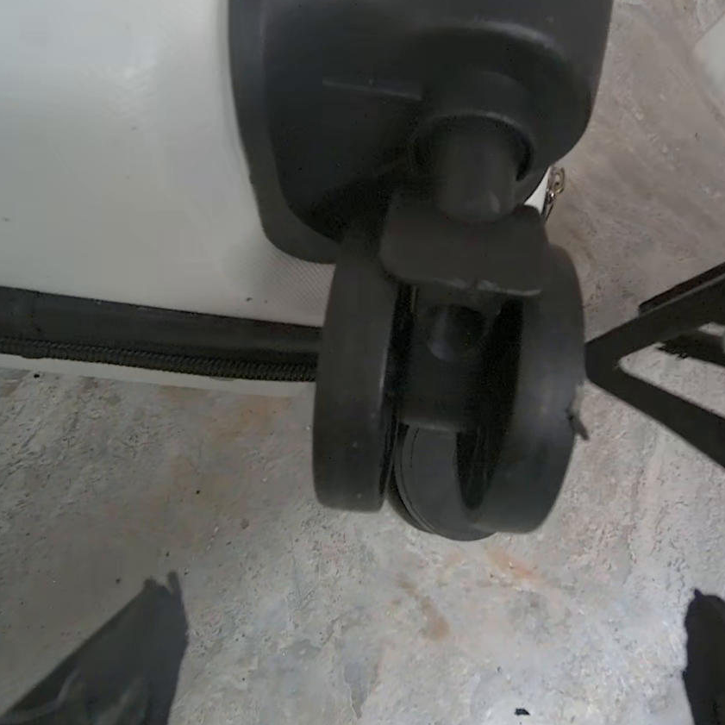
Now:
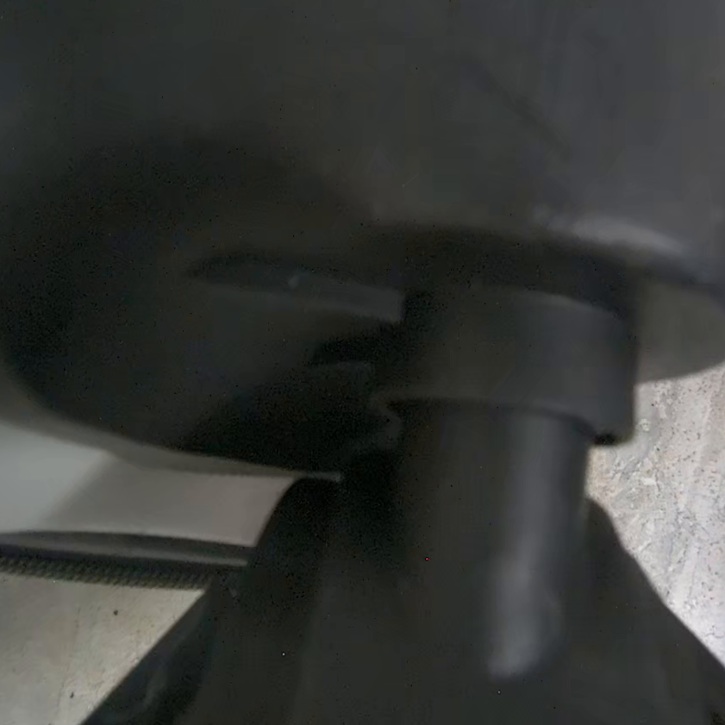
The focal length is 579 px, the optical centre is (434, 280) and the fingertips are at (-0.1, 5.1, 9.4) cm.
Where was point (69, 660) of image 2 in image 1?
[163, 528]
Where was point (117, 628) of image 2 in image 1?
[199, 503]
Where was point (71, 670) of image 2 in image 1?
[165, 535]
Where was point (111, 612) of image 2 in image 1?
[194, 491]
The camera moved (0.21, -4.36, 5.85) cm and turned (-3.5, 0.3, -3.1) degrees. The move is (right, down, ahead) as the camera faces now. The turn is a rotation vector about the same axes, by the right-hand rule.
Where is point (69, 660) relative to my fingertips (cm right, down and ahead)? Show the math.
In image 1: (163, 528)
Lens distortion: small
With the camera's turn undone = (163, 528) rotated by (3.5, -0.3, 3.1) degrees = (154, 473)
Shift in y = 473 - 660 = -187 px
Pixels from centre = 473 - 280 = 193 px
Depth = (focal length × move down - pixels from centre × move ahead) / shift = (579 × (-4.36) - 193 × 5.85) / (-187) = (-2524.44 - 1129.05) / (-187) = -3653.49 / (-187) = 19.5 cm
Right of the camera ≈ -12.3 cm
Down from the camera ≈ 11.9 cm
Offset = (right, down, depth) - fingertips = (-12.3, 11.9, 19.5) - (-0.1, 5.1, 9.4) = (-12.2, 6.8, 10.1) cm
Between the fingers? no
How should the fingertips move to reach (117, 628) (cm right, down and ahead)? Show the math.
In image 1: (199, 503)
Lens distortion: small
With the camera's turn undone = (199, 503) rotated by (3.5, -0.3, 3.1) degrees = (190, 451)
Shift in y = 451 - 628 = -177 px
Pixels from centre = 451 - 280 = 171 px
Depth = (focal length × move down - pixels from centre × move ahead) / shift = (579 × (-4.36) - 171 × 5.85) / (-177) = (-2524.44 - 1000.35) / (-177) = -3524.79 / (-177) = 19.9 cm
Right of the camera ≈ -10.8 cm
Down from the camera ≈ 11.1 cm
Offset = (right, down, depth) - fingertips = (-10.8, 11.1, 19.9) - (-0.1, 5.1, 9.4) = (-10.7, 6.0, 10.5) cm
Between the fingers? no
